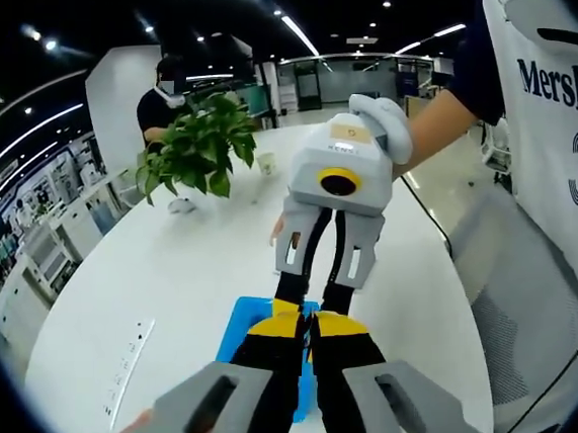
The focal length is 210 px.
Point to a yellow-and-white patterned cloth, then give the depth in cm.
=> There isn't a yellow-and-white patterned cloth in this view.
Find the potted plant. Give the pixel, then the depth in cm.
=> 196,150, 45.9 centimetres
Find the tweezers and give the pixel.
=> The camera can't see the tweezers from here.
